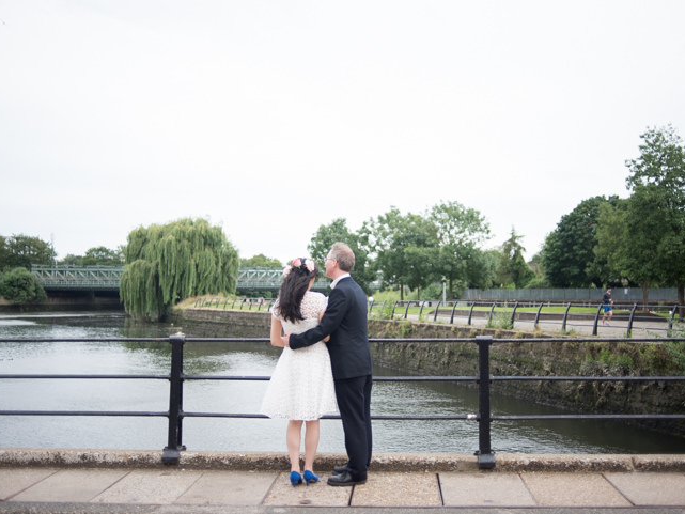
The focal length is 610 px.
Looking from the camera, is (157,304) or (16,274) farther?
(16,274)

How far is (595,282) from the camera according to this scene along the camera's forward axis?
57103mm

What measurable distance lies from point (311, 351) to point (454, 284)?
5678 cm

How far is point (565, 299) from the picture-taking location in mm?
52803

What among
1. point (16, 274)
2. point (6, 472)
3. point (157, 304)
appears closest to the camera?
point (6, 472)

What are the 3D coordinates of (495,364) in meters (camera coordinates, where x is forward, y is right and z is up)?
(19.27, 4.79, -3.39)

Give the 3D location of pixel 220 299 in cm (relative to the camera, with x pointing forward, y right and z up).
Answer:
(4627, -919, -323)

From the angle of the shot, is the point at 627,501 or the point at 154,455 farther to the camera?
the point at 154,455

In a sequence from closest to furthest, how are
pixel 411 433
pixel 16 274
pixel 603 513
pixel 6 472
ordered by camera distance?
pixel 603 513, pixel 6 472, pixel 411 433, pixel 16 274

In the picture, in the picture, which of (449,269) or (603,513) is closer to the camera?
(603,513)

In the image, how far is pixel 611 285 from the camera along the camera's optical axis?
54072 millimetres

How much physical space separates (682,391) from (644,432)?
1.75m

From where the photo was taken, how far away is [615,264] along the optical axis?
3432cm

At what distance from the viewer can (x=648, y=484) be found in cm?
411

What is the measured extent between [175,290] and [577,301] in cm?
3003

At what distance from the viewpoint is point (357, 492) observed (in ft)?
13.2

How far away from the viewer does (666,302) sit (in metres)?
40.5

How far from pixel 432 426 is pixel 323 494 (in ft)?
36.6

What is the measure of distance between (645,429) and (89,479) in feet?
42.0

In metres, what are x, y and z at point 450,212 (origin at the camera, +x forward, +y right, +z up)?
(55.73, 9.79, 4.07)

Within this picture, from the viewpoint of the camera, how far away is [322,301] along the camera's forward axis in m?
4.12

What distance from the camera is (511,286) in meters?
75.3

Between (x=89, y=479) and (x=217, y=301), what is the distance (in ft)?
139
